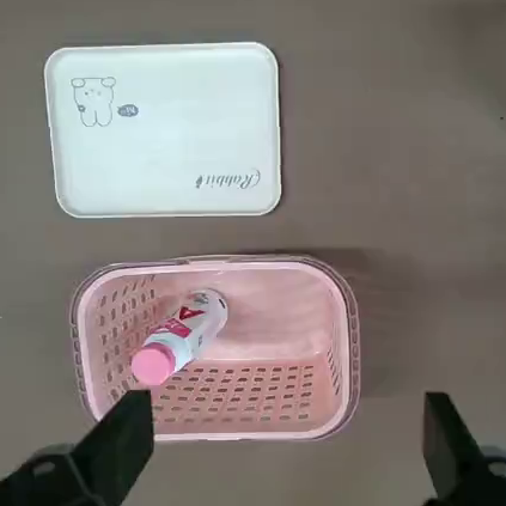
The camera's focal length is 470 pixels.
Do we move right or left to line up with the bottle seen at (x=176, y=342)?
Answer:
left
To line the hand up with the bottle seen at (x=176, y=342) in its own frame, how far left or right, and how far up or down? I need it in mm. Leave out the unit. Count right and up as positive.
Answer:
-142, -89
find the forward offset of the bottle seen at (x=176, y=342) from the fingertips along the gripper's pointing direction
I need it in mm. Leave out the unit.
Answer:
316
